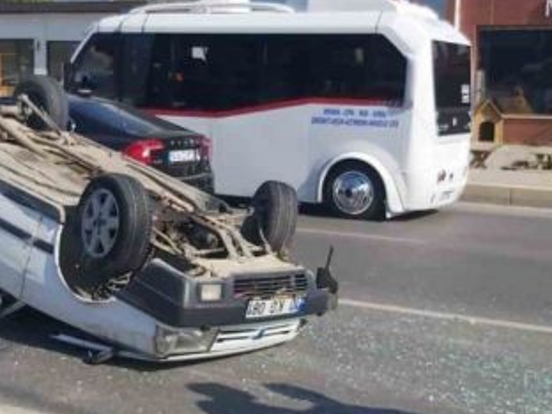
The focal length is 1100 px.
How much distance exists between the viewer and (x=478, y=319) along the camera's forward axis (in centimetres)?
793

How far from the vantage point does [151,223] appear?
19.5 ft

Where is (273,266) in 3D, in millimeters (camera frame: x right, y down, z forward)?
(-16, 337, 6267)

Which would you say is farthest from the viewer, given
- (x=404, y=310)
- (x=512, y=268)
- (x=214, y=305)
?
(x=512, y=268)

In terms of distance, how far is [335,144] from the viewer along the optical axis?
540 inches

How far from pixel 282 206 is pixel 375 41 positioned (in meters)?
6.97

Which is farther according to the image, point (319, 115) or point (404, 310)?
point (319, 115)

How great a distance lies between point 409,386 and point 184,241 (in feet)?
5.02

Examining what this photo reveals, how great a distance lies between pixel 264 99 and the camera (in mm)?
14023

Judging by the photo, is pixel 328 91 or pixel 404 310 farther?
pixel 328 91

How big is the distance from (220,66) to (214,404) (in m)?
9.03

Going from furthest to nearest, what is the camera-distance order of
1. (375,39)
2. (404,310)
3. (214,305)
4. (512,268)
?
(375,39)
(512,268)
(404,310)
(214,305)

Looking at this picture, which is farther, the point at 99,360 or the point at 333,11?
the point at 333,11

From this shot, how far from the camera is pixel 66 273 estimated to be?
6.20m

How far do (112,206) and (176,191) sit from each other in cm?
103

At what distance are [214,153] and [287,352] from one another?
7908 mm

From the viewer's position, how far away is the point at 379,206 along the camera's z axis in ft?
44.7

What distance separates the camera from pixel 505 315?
8102mm

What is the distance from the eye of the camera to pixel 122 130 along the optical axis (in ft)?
37.4

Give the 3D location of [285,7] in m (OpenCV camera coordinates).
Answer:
(0.12, -2.63, 14.54)

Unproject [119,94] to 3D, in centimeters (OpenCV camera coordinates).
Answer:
(-212, -152, 1481)

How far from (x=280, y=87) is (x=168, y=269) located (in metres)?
8.34

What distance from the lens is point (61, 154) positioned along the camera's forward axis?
7.48 meters
